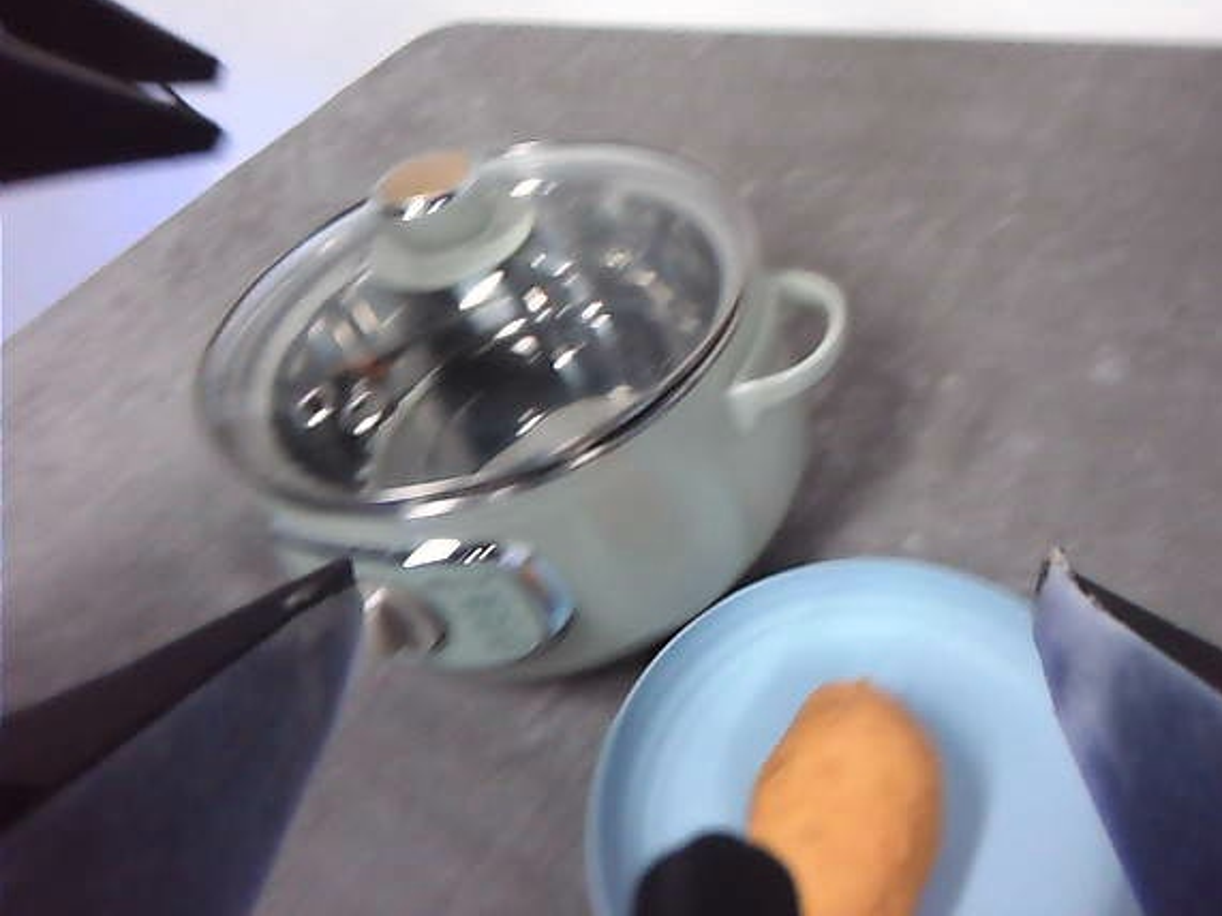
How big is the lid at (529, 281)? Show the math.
Actual size: about 22.5 cm
Endpoints: (259, 480), (688, 165)
Apparent size = sqrt((688 - 259)^2 + (480 - 165)^2) = 532 px
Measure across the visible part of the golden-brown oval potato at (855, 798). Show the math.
Actual size: about 6.1 cm
Endpoints: (754, 798), (940, 798)
Apparent size = 940 - 754 = 186 px
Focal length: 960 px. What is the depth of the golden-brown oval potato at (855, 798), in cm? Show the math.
Distance = focal length * actual size / apparent size = 960 * 6.1 / 186 = 31.5 cm
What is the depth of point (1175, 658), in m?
0.102
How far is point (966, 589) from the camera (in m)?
0.395
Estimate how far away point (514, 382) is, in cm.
51.6
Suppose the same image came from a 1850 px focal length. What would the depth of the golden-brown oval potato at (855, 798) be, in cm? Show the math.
Distance = focal length * actual size / apparent size = 1850 * 6.1 / 186 = 60.7 cm
